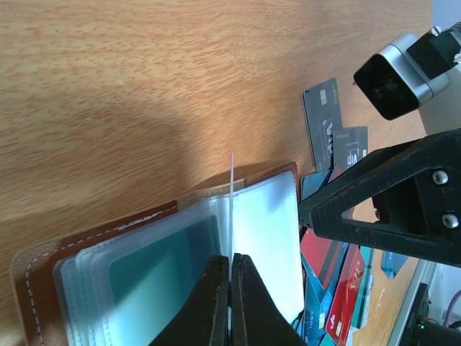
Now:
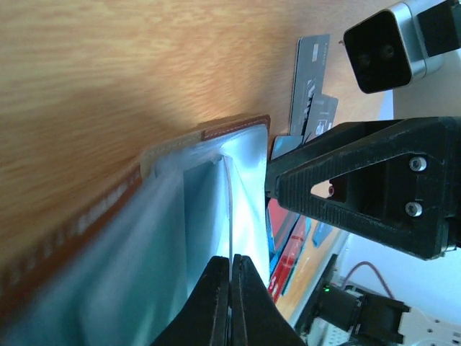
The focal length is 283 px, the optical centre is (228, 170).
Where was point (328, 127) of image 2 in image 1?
[363, 155]
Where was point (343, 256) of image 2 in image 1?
[439, 286]
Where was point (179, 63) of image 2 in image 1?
[197, 145]
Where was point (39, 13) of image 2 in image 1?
[104, 146]
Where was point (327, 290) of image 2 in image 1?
[422, 326]
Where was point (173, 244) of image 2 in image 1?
hidden
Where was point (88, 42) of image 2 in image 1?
[133, 153]
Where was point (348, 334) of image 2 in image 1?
out of view
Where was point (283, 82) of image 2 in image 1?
[296, 131]
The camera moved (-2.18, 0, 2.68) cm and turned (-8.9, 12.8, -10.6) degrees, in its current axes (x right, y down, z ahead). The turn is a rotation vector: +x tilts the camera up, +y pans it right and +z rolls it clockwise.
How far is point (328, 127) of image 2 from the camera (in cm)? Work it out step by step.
In image 1: (363, 155)
Lens distortion: small
Without the rotation = (363, 155) rotated by (8.9, -12.8, 10.6) degrees = (298, 131)
Disparity in x = 298 − 328 = -30 px
Pixels from centre = 298 − 228 = 70 px
Depth = (focal length × move right − pixels from centre × move ahead) / disparity = (283 × (-2.18) − 70 × 2.68) / (-30) = (-616.94 − 187.6) / (-30) = -804.54 / (-30) = 26.8 cm
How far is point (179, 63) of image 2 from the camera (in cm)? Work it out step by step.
In image 1: (197, 145)
Lens distortion: small
Without the rotation = (197, 145) rotated by (8.9, -12.8, 10.6) degrees = (139, 85)
Disparity in x = 139 − 179 = -40 px
Pixels from centre = 139 − 228 = -89 px
Depth = (focal length × move right − pixels from centre × move ahead) / disparity = (283 × (-2.18) − (-89) × 2.68) / (-40) = (-616.94 − (-238.52)) / (-40) = -378.42 / (-40) = 9.5 cm
